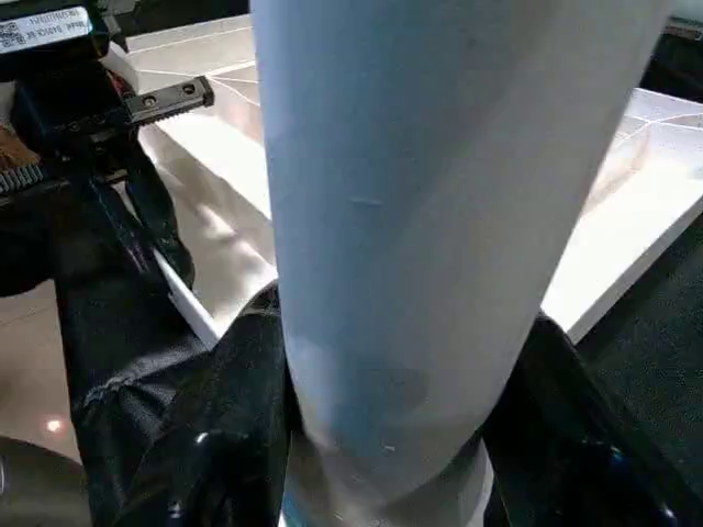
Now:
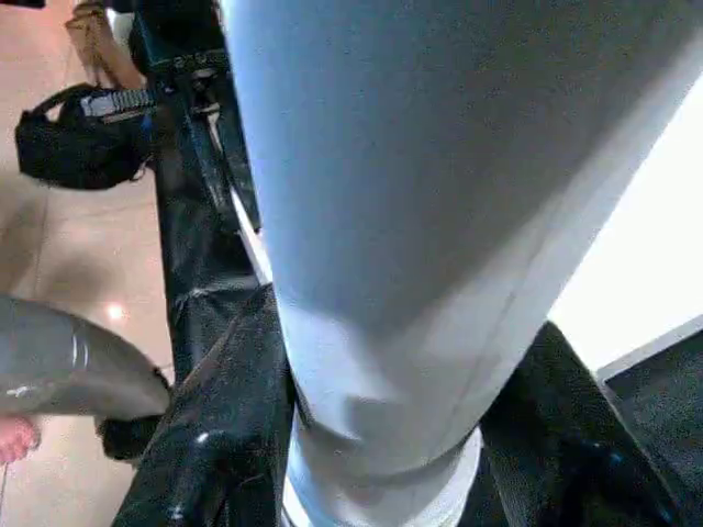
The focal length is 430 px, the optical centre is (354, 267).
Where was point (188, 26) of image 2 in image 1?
[83, 87]
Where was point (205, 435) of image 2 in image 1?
on the gripper
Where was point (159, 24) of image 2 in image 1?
[48, 87]
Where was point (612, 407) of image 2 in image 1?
on the gripper
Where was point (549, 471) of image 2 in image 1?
on the gripper
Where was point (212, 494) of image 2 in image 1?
on the gripper
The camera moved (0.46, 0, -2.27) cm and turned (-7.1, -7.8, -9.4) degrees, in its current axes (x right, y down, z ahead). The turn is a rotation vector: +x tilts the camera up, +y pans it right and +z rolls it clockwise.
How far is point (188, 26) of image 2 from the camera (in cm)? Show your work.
In image 1: (83, 87)
Lens distortion: small
Corrected for the turn = (83, 87) rotated by (7.1, 7.8, 9.4) degrees = (180, -2)
Shift in y = -2 - 26 = -28 px
Pixels from centre = -2 - 267 = -269 px
Depth = (focal length * move down - pixels from centre * move ahead) / shift = (430 * 0 - (-269) * (-2.27)) / (-28) = (0 - 610.63) / (-28) = -610.63 / (-28) = 21.8 cm
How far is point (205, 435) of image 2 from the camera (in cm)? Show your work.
In image 1: it moves with the camera, so can't triangulate
Depth by eye ~ 5.8 cm
